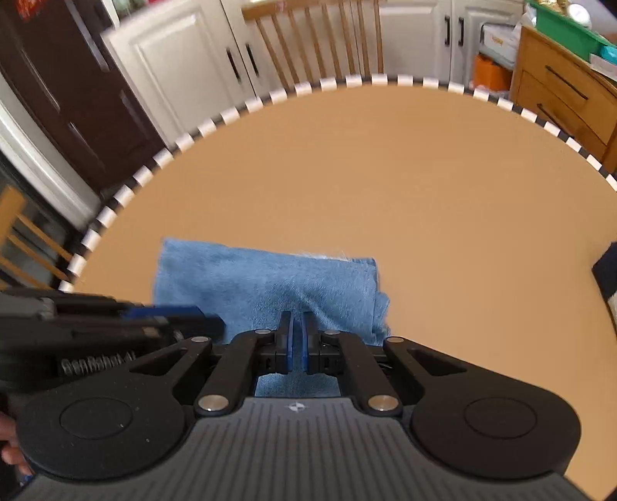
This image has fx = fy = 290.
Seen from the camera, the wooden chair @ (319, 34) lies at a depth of 796 mm.
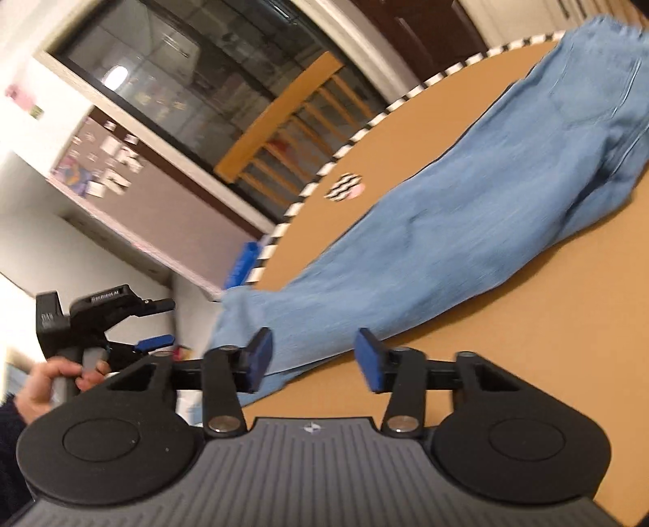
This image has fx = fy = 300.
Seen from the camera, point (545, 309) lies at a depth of 183 mm.
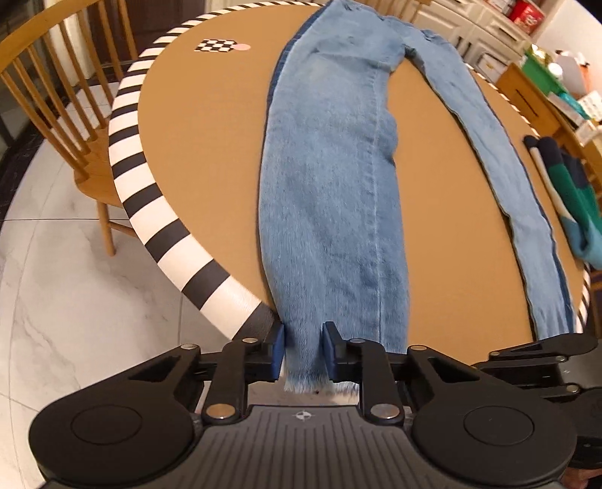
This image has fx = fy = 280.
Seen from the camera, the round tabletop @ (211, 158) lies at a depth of 218 mm.
